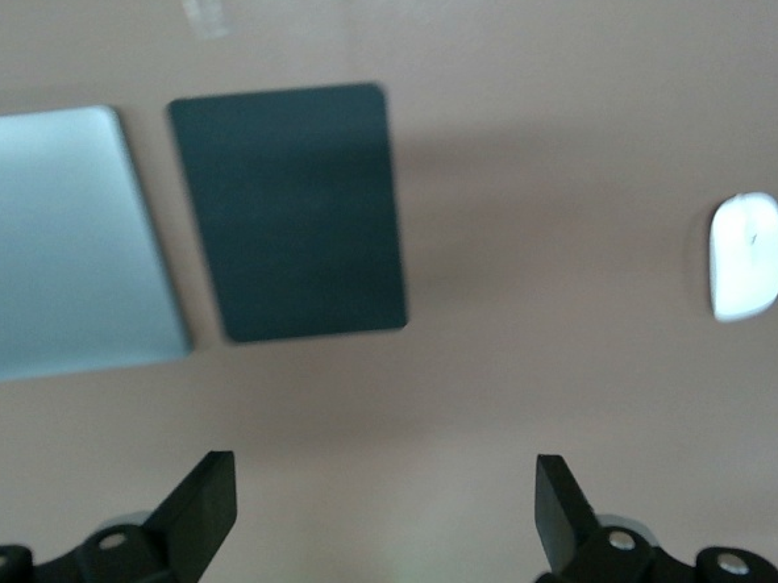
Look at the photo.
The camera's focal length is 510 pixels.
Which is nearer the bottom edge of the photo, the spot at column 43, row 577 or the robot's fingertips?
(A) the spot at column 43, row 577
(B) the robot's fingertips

A

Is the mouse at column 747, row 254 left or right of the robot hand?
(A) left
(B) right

B

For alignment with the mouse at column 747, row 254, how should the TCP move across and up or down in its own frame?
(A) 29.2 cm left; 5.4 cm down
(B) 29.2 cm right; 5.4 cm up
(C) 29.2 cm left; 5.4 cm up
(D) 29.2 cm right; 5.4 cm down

B

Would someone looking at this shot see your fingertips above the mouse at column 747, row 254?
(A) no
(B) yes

A

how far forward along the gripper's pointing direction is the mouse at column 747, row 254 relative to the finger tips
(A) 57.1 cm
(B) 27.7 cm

B

